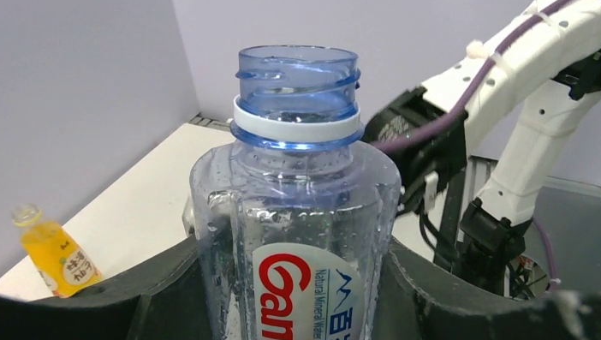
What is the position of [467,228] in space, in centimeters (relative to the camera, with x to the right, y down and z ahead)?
(25.0, 8.7, 54.5)

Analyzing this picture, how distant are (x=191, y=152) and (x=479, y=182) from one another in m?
0.670

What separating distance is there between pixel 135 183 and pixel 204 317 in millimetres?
815

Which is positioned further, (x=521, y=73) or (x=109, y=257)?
(x=109, y=257)

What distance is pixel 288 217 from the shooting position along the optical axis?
7.5 cm

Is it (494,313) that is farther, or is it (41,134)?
(41,134)

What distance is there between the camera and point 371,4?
2.377ft

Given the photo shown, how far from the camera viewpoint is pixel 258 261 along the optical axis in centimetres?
8.0

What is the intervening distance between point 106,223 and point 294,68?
78.7cm

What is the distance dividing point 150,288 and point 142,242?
693 millimetres

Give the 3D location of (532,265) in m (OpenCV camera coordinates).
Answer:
(0.392, 0.161, 0.606)

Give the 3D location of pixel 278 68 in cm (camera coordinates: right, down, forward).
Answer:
(-0.4, -2.0, 7.5)

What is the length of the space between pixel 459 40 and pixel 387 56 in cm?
14.2

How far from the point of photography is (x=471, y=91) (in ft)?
0.994

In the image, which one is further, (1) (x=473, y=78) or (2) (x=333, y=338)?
(1) (x=473, y=78)

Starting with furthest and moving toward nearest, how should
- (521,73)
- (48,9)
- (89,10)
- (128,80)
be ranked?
(128,80)
(89,10)
(48,9)
(521,73)

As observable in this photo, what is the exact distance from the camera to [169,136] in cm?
98.6

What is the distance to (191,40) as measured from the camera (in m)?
0.954

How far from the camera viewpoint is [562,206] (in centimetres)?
70.9

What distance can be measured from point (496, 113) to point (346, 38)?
1.729ft

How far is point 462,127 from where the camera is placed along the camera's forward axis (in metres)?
0.291

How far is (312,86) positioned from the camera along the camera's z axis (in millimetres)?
76

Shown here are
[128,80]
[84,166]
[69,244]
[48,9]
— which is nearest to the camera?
[69,244]
